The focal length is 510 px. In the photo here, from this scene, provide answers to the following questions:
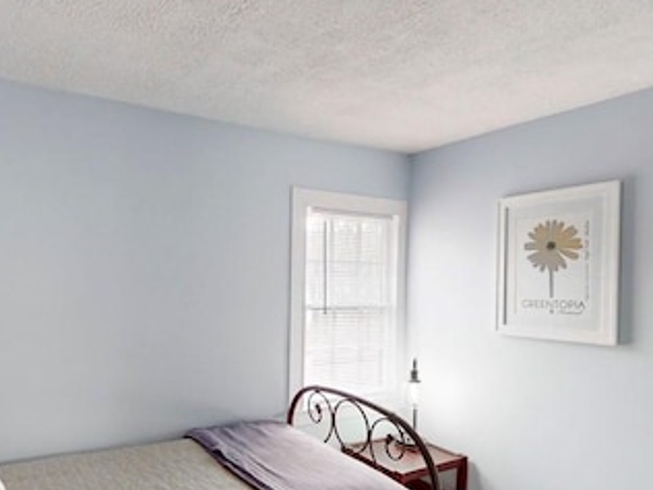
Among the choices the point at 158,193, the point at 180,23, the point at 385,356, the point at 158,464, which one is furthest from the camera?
the point at 385,356

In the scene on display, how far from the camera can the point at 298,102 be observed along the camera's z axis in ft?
8.39

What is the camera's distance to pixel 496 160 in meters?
3.11

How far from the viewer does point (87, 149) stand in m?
2.30

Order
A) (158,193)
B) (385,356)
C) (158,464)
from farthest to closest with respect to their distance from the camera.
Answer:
1. (385,356)
2. (158,193)
3. (158,464)

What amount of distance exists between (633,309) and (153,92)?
94.9 inches

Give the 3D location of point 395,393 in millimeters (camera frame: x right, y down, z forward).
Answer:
(431, 1006, 3432)

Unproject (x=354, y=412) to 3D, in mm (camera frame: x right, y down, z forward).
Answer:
(151, 1063, 3182)

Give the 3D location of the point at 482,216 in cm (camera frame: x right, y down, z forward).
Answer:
(86, -15, 315)

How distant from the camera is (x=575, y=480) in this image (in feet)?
8.71

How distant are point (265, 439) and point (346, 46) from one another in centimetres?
180

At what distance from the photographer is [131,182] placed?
2413mm

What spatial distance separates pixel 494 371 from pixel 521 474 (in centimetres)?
56

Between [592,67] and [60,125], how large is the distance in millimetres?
2280

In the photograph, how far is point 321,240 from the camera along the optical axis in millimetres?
3225

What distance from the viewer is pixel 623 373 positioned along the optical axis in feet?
8.39

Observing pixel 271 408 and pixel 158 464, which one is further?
pixel 271 408

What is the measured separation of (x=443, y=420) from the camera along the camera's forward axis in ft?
10.6

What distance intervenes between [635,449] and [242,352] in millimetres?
1893

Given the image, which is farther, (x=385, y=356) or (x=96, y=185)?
(x=385, y=356)

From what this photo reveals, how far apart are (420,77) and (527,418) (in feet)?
6.08

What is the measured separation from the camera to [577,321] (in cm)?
268
